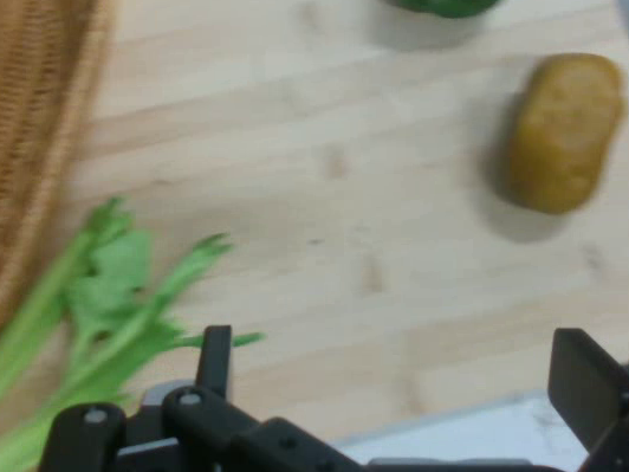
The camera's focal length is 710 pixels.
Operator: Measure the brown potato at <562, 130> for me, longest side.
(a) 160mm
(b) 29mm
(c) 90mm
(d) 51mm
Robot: c
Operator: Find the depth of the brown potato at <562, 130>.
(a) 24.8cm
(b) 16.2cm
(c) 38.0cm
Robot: c
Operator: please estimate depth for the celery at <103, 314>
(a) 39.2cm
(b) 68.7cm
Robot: a
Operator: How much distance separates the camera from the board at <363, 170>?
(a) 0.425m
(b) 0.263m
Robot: a
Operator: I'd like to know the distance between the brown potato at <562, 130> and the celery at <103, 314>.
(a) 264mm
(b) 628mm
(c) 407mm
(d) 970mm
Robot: a
